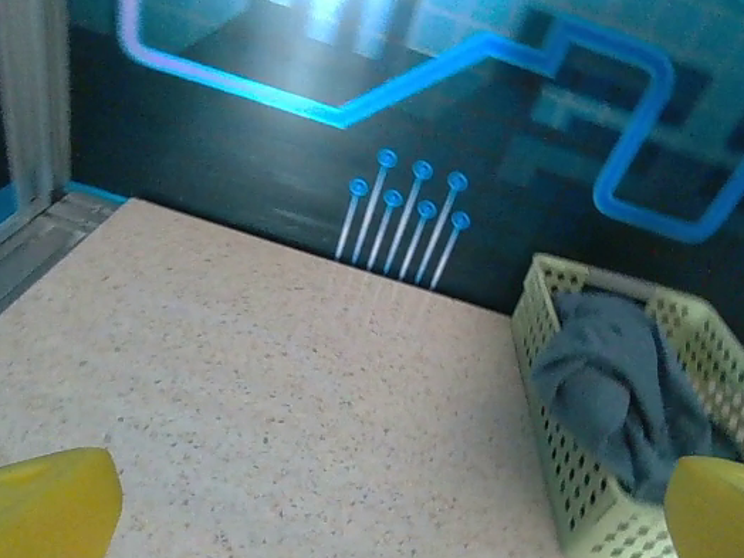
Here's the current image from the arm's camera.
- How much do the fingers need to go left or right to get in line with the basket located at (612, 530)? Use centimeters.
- Right by 14 centimeters
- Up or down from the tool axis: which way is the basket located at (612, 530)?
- Down
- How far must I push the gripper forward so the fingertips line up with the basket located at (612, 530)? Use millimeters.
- ~179 millimeters
